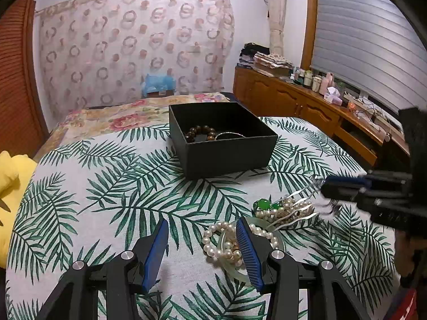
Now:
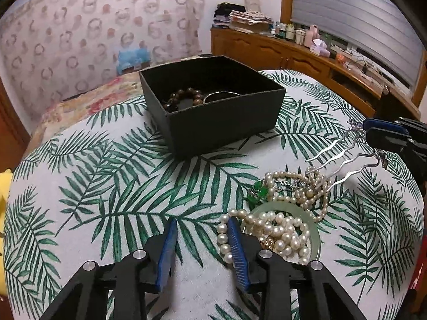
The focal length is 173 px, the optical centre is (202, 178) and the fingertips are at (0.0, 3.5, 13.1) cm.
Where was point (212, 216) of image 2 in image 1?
[206, 221]
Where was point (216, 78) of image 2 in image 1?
[228, 121]
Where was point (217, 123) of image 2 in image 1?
[221, 156]
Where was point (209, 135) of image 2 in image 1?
[214, 164]
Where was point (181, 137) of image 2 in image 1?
[194, 162]
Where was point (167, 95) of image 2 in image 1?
[187, 128]
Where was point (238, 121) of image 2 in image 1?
[237, 157]
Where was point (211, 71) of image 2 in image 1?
[224, 114]
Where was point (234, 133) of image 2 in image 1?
[234, 166]
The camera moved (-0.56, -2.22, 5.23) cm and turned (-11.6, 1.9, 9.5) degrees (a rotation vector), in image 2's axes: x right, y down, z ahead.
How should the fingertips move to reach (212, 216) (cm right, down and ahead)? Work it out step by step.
Match in image 1: (206, 221)
Lens distortion: small
Corrected for the turn = (206, 221) rotated by (11.6, -1.9, -9.5) degrees = (204, 185)
Parallax in y = 185 − 216 = -31 px
Pixels from centre = 185 − 178 = 7 px
Depth = (focal length × move down − pixels from centre × move ahead) / parallax = (173 × (-2.22) − 7 × 5.23) / (-31) = (-384.06 − 36.61) / (-31) = -420.67 / (-31) = 13.6 cm
Right of the camera = (x − centre x) × depth / focal length = (212 − 202) × 13.6 / 173 = 0.8 cm
Down from the camera = (y − centre y) × depth / focal length = (216 − 178) × 13.6 / 173 = 3.0 cm
From the fingertips = (right, down, depth) − fingertips = (0.8, 3.0, 13.6) − (0.0, 3.5, 13.1) = (0.8, -0.5, 0.5) cm
Is that point where the fingertips would close? maybe
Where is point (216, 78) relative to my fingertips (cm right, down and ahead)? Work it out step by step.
Match in image 1: (228, 121)
Lens distortion: too large to triangulate
Depth by eye ≈ 23.1 cm
Right of the camera ≈ 2.1 cm
Down from the camera ≈ -15.2 cm
From the fingertips = (right, down, depth) − fingertips = (2.1, -15.2, 23.1) − (0.0, 3.5, 13.1) = (2.1, -18.7, 10.0) cm
Is that point where the fingertips would close? no
